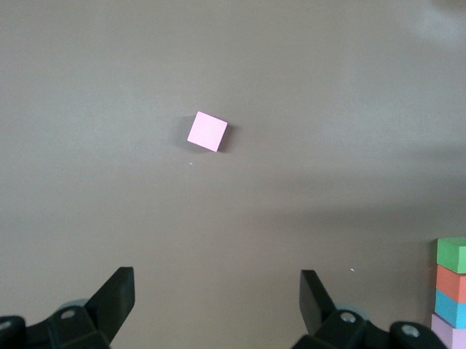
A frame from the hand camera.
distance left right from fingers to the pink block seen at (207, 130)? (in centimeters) left: 4.3
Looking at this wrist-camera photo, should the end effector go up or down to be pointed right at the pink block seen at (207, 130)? up
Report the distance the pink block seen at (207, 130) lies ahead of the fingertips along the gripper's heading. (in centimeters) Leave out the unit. 38.5
